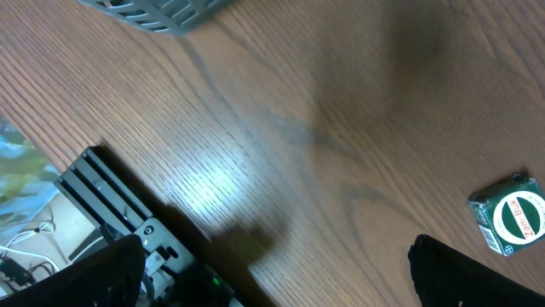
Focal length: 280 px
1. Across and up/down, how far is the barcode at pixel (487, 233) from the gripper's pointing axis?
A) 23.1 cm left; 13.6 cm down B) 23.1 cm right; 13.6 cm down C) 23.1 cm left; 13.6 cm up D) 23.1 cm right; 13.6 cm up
B)
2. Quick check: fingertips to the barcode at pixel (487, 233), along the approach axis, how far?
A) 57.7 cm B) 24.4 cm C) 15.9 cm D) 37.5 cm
C)
